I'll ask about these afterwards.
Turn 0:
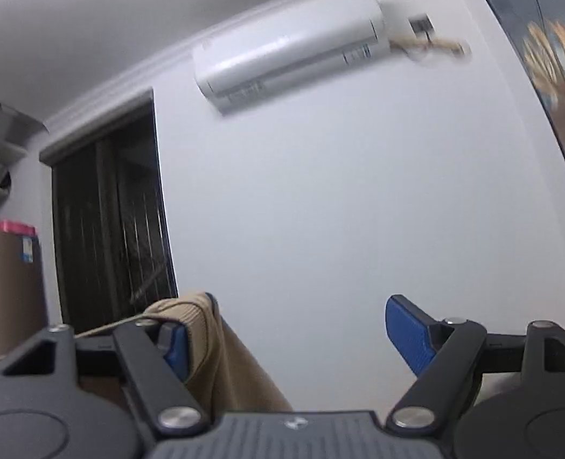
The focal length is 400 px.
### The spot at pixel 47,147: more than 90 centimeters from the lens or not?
Yes

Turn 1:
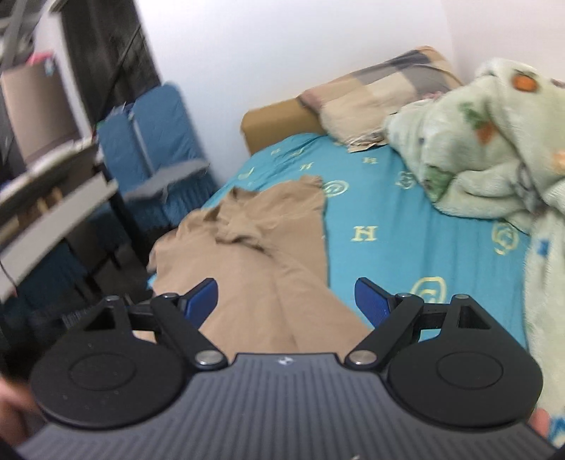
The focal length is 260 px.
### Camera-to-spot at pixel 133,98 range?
Roughly 144 centimeters

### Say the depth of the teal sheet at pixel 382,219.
Roughly 48 centimeters

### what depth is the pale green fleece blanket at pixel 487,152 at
Roughly 34 centimeters

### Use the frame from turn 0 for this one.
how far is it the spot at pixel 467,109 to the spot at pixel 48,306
Roughly 237 centimeters

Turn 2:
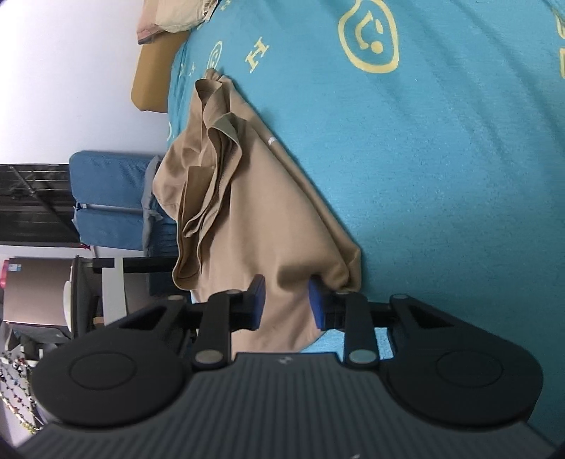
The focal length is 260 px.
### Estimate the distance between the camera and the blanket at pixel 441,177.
Roughly 11 centimeters

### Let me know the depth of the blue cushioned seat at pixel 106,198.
Roughly 129 centimeters

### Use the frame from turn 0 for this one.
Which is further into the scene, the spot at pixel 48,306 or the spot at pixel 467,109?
The spot at pixel 48,306

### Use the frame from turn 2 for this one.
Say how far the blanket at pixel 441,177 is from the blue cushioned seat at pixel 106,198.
Roughly 165 centimeters

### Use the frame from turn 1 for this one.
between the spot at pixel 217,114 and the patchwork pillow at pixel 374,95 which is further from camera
The spot at pixel 217,114

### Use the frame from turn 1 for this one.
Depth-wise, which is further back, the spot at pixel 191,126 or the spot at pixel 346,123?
The spot at pixel 191,126

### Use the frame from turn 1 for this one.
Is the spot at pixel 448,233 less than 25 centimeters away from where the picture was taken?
No

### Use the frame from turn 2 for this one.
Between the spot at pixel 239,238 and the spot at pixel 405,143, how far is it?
Roughly 14 centimeters

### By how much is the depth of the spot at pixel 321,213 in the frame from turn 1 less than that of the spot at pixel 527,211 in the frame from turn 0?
74 centimeters

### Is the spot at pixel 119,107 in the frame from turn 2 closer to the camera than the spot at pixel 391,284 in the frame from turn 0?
Yes

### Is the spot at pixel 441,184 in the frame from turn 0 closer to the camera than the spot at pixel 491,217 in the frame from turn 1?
No

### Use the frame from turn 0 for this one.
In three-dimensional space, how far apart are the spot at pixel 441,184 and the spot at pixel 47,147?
Roughly 223 centimeters

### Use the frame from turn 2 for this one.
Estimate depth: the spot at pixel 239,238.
Roughly 21 centimeters

